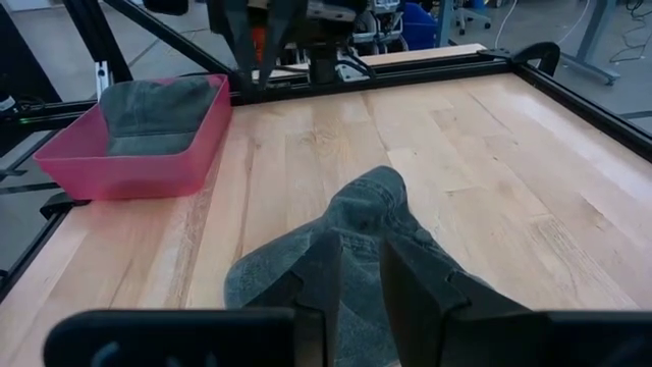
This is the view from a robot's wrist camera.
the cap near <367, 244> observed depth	316 millimeters
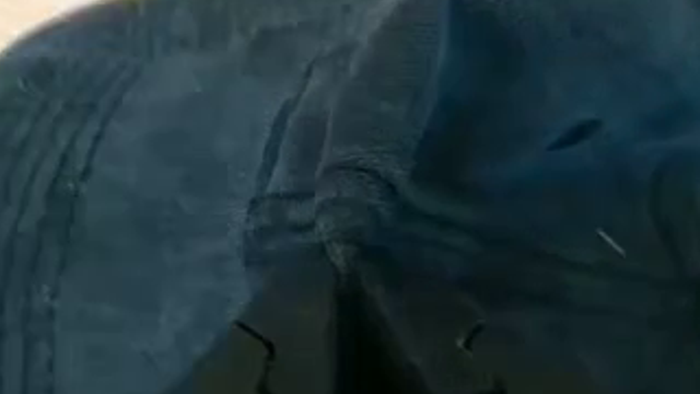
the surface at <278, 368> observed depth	66 millimeters
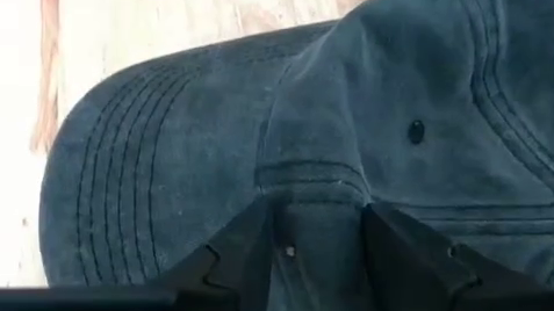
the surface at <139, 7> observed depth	186 millimeters
